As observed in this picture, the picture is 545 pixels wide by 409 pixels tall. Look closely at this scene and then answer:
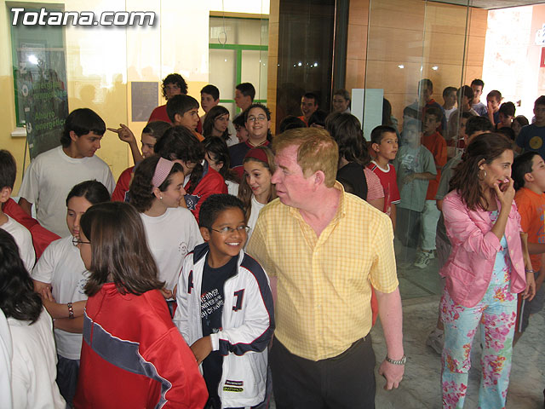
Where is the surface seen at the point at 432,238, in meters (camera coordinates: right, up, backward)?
(1.72, -0.36, -5.66)

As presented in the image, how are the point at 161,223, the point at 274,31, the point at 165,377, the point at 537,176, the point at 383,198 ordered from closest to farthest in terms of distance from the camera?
the point at 165,377, the point at 161,223, the point at 537,176, the point at 383,198, the point at 274,31

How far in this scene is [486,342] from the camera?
307 cm

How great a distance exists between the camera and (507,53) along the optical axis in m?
9.01

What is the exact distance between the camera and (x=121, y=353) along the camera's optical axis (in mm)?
1815

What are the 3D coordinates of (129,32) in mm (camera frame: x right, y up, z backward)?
(-1746, 2101, -6414)

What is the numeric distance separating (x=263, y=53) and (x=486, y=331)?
6146mm

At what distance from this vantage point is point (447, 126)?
17.6 ft

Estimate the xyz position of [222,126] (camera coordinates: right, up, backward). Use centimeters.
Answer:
(-52, 81, -542)

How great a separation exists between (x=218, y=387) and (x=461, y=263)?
1.59 meters

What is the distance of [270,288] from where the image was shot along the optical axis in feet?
7.72

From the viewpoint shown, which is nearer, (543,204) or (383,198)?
(543,204)

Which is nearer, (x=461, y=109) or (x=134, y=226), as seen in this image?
(x=134, y=226)

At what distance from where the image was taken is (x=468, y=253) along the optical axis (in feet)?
9.89

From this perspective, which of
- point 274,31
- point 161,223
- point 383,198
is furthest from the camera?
point 274,31

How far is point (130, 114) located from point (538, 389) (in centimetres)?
529

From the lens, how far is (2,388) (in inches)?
56.2

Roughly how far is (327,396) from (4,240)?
138 cm

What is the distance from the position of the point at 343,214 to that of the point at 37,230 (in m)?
1.89

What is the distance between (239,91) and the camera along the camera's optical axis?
6801mm

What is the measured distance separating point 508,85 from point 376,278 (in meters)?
8.44

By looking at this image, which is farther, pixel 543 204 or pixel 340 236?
pixel 543 204

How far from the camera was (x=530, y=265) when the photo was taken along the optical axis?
136 inches
